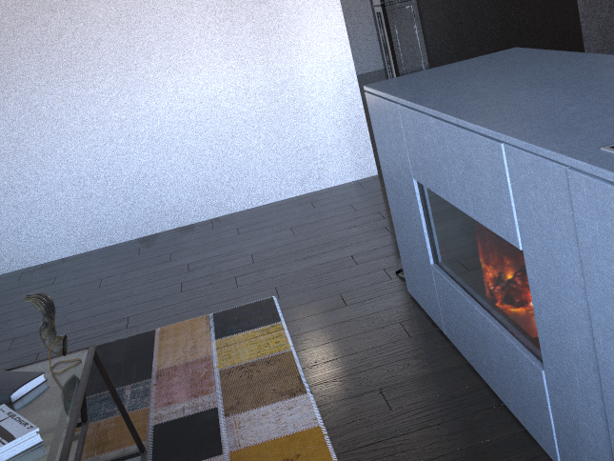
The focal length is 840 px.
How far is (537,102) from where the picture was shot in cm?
202

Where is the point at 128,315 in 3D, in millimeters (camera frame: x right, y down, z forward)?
(-809, 386, 3880)

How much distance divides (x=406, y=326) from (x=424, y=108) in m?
0.98

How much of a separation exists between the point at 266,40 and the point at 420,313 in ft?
8.34

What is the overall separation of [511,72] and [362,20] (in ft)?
28.5

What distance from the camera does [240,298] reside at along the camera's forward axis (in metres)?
3.75

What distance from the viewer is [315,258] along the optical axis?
404cm

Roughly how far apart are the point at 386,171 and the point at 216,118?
228 centimetres

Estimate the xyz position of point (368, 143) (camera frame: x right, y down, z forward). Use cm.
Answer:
(39, -55, 534)

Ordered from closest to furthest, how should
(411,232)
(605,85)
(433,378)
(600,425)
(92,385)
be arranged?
1. (600,425)
2. (605,85)
3. (433,378)
4. (411,232)
5. (92,385)

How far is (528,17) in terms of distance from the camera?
20.1 ft

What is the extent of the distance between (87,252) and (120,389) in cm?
226

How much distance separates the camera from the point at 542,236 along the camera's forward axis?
1719mm

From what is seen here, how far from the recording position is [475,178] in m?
2.05

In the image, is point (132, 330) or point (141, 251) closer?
point (132, 330)

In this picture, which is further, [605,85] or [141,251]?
[141,251]

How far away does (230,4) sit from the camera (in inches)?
197

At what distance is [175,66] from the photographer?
5044 mm

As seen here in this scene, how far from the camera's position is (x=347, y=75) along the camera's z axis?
521 centimetres

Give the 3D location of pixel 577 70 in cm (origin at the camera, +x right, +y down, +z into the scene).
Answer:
(75, -44, 232)

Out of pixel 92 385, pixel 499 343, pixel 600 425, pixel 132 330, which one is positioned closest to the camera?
pixel 600 425

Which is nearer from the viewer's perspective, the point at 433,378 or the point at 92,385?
the point at 433,378

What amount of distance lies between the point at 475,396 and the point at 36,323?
2.42 metres
